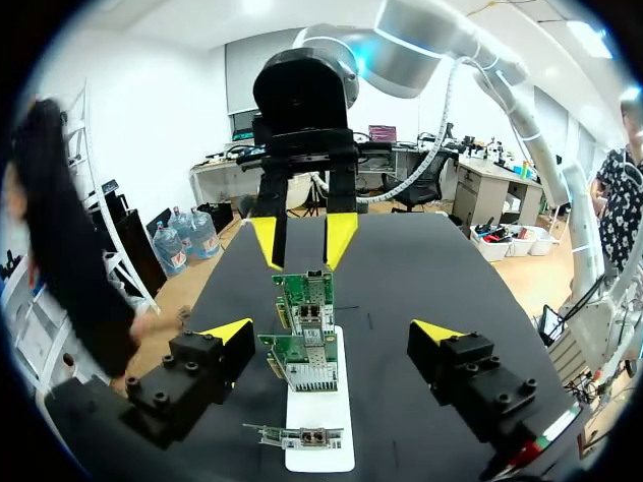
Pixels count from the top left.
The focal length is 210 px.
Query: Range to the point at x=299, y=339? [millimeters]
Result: The camera is 158 mm from the point at x=299, y=339.
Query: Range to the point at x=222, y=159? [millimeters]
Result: The camera is 2360 mm from the point at x=222, y=159.
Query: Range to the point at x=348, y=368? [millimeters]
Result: The camera is 263 mm from the point at x=348, y=368.
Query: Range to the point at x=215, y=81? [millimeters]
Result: The camera is 2231 mm from the point at x=215, y=81.
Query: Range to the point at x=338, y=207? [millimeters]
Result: The camera is 159 mm from the point at x=338, y=207.
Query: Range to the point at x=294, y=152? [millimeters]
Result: The camera is 171 mm from the point at x=294, y=152.
